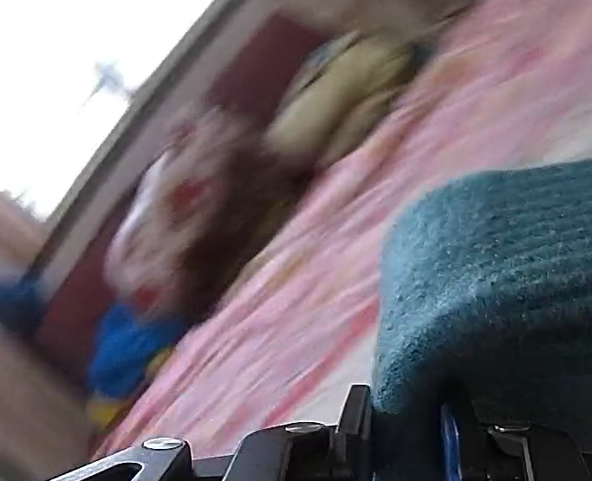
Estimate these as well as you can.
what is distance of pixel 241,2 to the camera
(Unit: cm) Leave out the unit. 216.7
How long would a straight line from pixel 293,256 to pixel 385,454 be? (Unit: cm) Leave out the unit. 85.7
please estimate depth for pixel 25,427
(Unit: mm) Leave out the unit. 2246
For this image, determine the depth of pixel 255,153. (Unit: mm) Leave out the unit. 1773
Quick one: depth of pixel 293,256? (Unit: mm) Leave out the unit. 971
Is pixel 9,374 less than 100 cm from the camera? no
